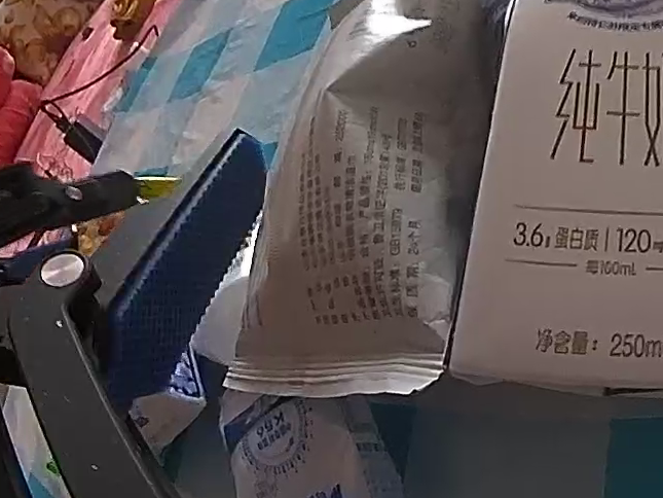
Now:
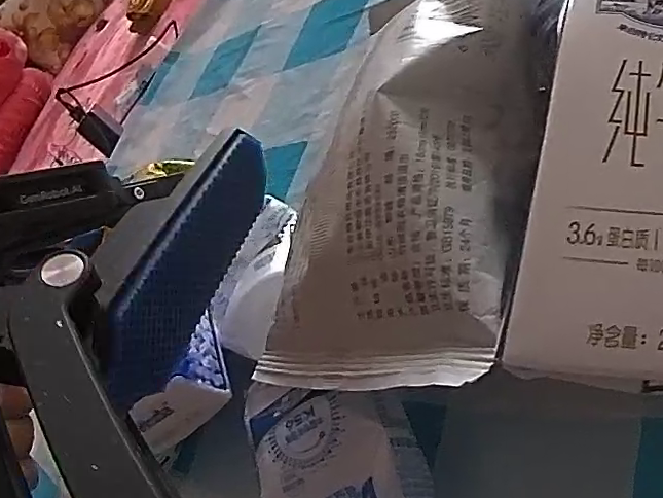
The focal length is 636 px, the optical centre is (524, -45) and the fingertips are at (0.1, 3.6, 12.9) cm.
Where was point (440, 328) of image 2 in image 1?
[391, 334]
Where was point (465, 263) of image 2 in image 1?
[413, 267]
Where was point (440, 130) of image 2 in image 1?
[390, 128]
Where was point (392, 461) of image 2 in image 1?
[359, 467]
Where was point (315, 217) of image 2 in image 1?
[273, 221]
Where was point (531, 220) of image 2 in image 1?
[476, 222]
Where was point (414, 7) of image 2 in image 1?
[368, 2]
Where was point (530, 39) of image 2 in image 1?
[483, 31]
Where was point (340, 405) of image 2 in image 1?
[308, 411]
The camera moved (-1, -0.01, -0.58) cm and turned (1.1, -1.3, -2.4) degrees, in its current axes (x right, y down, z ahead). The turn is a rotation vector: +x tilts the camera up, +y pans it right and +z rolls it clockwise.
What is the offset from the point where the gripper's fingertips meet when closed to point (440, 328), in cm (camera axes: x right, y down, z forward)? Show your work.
Same point in image 1: (391, 334)
Lens distortion: too large to triangulate
Depth by eye ~ 12.0 cm
Right of the camera ~ -1.8 cm
Down from the camera ~ 8.1 cm
From the fingertips = (right, down, depth) - fingertips = (-1.8, 8.1, 12.0) - (0.1, 3.6, 12.9) = (-1.9, 4.5, -0.9) cm
If I closed now, would that point be between the fingertips? no
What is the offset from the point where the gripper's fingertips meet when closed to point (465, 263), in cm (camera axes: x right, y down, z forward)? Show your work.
Same point in image 1: (413, 267)
Lens distortion: too large to triangulate
Depth by eye ~ 12.7 cm
Right of the camera ~ -1.3 cm
Down from the camera ~ 6.7 cm
From the fingertips = (right, down, depth) - fingertips = (-1.3, 6.7, 12.7) - (0.1, 3.6, 12.9) = (-1.4, 3.1, -0.2) cm
If I closed now, would that point be between the fingertips? no
